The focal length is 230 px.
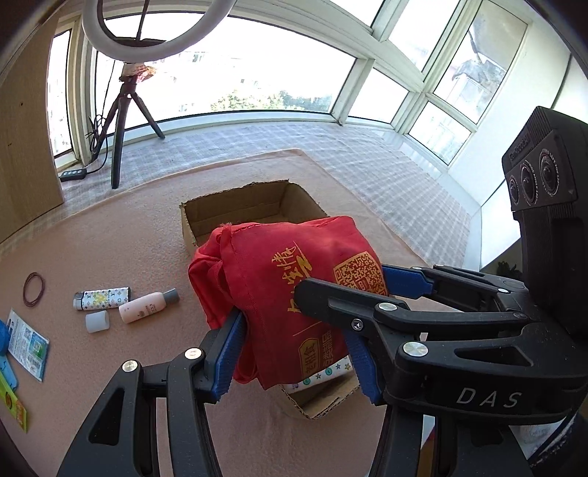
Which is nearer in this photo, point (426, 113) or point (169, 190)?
point (169, 190)

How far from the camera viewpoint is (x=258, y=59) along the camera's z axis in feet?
1.502

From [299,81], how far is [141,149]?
546 millimetres

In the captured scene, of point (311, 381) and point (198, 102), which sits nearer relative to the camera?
point (311, 381)

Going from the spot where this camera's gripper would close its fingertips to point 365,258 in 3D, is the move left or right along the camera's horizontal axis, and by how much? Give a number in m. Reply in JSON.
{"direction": "right", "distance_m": 0.045}

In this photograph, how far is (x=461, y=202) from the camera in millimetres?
883

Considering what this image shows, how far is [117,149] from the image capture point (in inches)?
10.50

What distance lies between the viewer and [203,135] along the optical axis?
18.44 inches

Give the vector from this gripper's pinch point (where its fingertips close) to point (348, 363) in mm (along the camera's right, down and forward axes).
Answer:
(56, 84, 82)

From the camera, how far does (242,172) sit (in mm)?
410

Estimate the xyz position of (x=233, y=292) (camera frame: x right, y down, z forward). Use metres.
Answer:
(-0.030, 0.020, 0.106)

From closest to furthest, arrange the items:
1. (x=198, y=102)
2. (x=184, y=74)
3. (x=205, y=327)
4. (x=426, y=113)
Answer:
1. (x=205, y=327)
2. (x=184, y=74)
3. (x=198, y=102)
4. (x=426, y=113)

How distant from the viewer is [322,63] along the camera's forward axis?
0.585 metres

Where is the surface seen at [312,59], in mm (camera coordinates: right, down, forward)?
(55, -632, 552)

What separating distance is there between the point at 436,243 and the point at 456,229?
0.221 metres

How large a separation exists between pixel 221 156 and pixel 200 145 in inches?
2.68

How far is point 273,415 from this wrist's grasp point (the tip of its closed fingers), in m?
0.147

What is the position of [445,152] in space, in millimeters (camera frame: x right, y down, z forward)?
(1018, -667, 1186)

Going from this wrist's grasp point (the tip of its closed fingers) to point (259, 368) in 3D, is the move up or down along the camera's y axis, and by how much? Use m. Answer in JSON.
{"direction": "down", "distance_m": 0.029}

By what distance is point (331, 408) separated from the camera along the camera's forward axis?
151 mm

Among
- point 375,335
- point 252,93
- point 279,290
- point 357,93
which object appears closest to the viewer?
point 375,335

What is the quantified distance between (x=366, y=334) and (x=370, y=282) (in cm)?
5.7

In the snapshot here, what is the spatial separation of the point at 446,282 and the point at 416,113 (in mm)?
1580

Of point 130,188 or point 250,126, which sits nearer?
point 130,188

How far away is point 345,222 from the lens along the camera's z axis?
6.37 inches

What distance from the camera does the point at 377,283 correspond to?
0.134 metres

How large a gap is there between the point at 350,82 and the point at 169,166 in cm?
76.9
